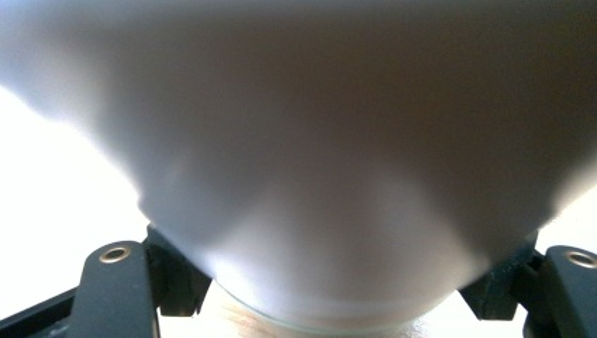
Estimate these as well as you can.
Camera distance of pixel (501, 280), in centimetres? A rough figure will do.
7
Distance of pixel (134, 296) from the lens, in centimetres? A rough figure will do.
6
Guess how far pixel (180, 268) is from the lens. (Unit: centimetres) A rough figure will do.
8
